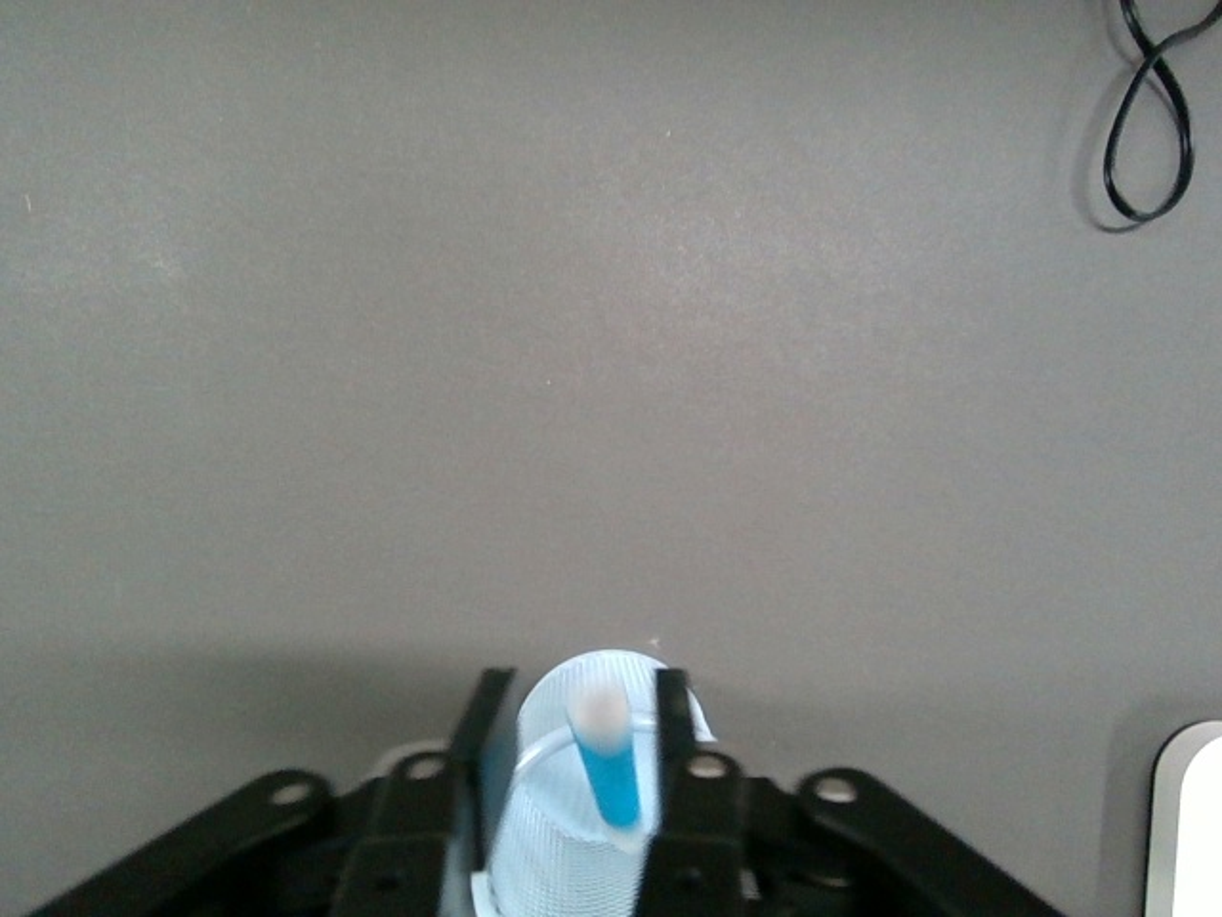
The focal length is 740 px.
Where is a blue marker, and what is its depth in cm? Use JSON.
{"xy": [600, 717], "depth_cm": 25.4}
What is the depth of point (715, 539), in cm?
31.2
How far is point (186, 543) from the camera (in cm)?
29.9
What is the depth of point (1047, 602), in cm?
32.1
